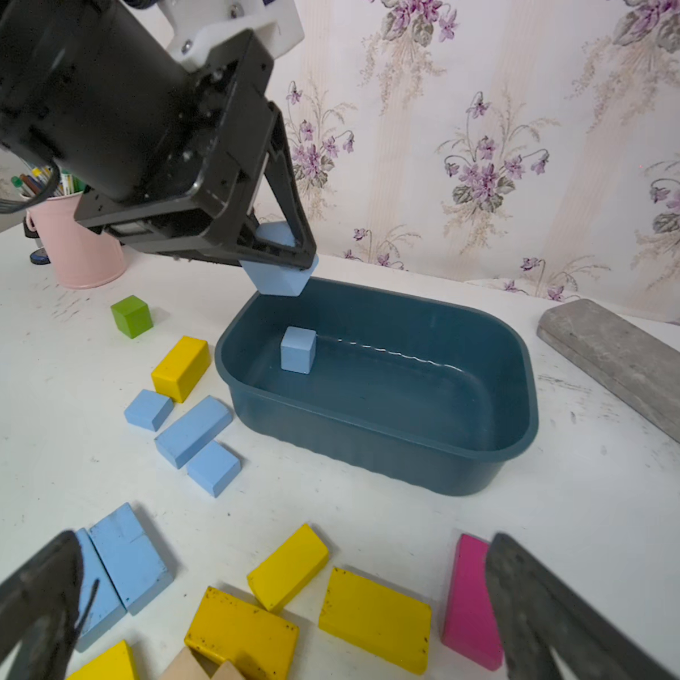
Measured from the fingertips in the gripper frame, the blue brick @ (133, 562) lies 10 centimeters left, 14 centimeters down and 9 centimeters forward.
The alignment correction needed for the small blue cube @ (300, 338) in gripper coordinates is 1 centimeter right and 8 centimeters down.
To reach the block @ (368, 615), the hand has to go right.
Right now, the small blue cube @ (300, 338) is 29 centimeters from the gripper tips.
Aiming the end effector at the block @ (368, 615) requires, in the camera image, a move down.
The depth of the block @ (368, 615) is 22 centimeters.
